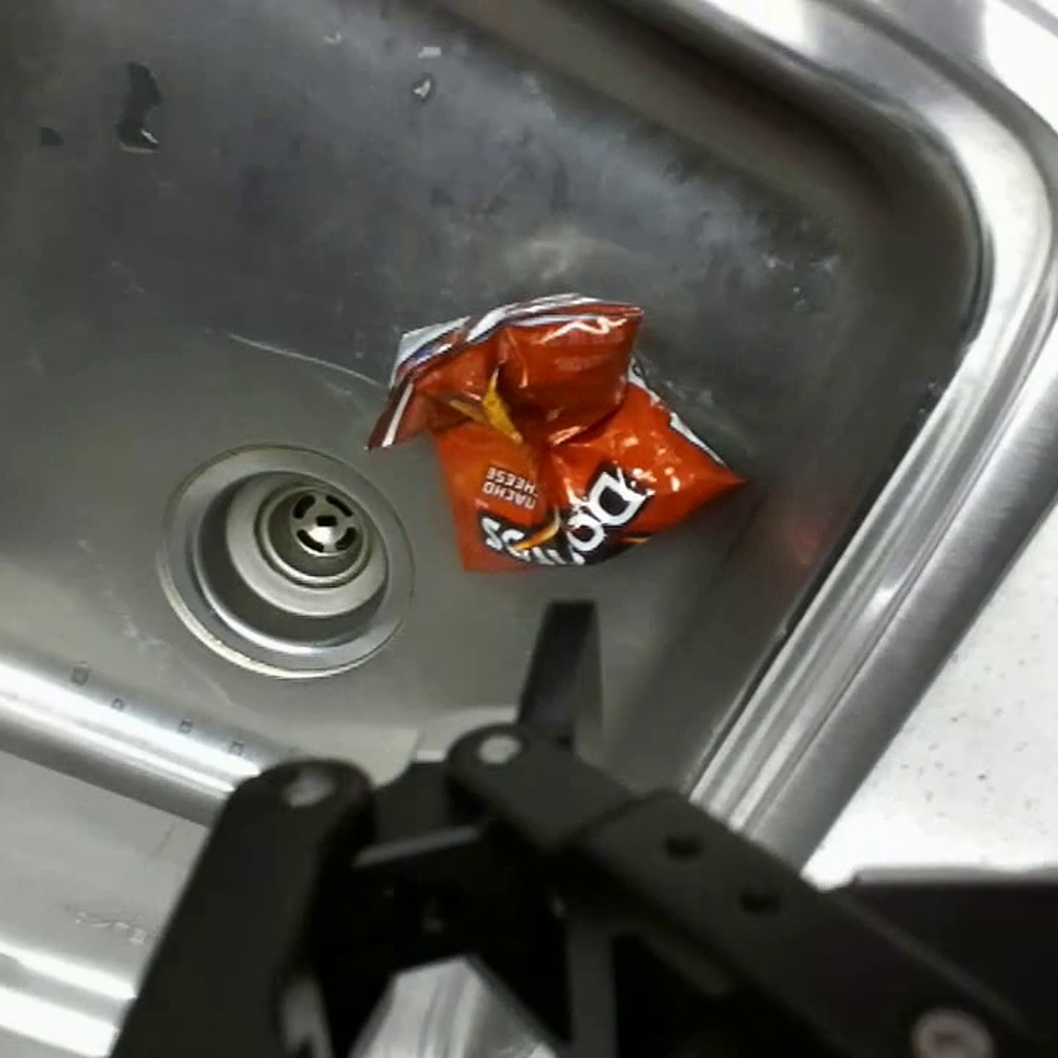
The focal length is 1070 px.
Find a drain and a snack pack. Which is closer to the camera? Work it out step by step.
Drain: pixel (287, 567), depth ≈ 53.3 cm
Snack pack: pixel (581, 468), depth ≈ 42.2 cm
Comparison: 42.2 < 53.3
Closer to the camera: snack pack
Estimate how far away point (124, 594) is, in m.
0.496
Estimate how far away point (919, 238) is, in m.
0.363
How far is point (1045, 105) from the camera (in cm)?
29.4
